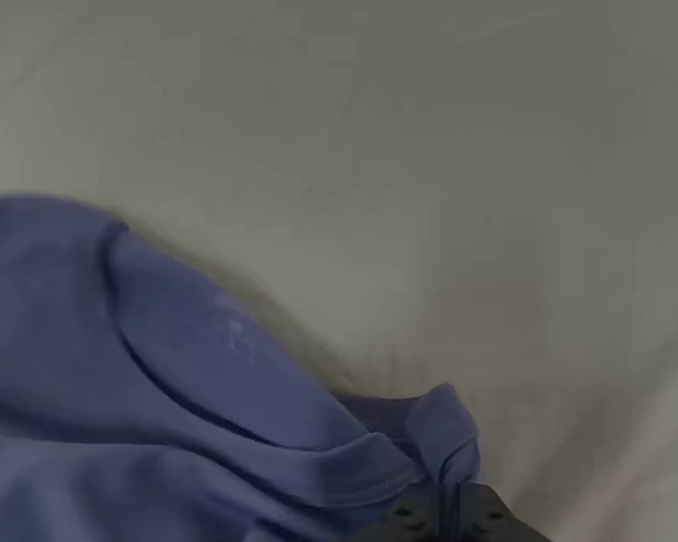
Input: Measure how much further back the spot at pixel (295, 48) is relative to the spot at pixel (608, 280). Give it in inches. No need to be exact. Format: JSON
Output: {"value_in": 5}
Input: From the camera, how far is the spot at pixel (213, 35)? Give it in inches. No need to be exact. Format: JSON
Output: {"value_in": 13}
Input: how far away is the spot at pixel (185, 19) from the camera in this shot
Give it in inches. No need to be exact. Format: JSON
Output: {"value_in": 14}
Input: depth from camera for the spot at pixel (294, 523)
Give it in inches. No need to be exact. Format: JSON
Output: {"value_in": 5}
